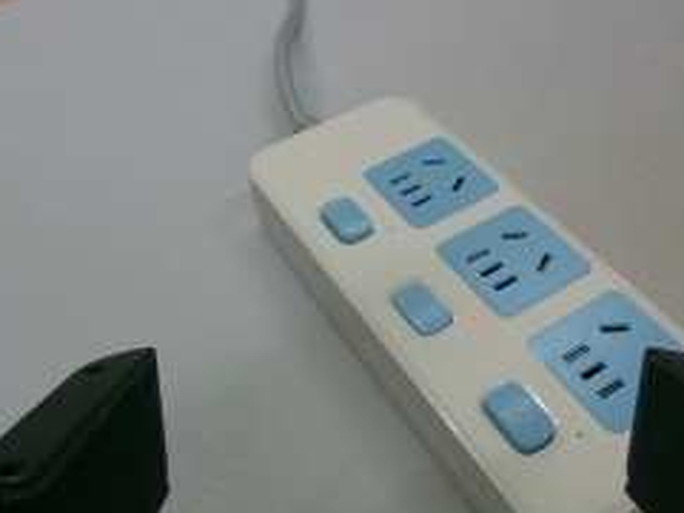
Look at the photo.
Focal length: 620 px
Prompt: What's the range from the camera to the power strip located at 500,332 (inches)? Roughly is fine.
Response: 7 in.

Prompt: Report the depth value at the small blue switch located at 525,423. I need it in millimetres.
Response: 155 mm.

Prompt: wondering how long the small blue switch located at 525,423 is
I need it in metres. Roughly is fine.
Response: 0.02 m.

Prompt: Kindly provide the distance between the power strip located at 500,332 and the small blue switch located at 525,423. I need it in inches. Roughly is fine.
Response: 1 in.

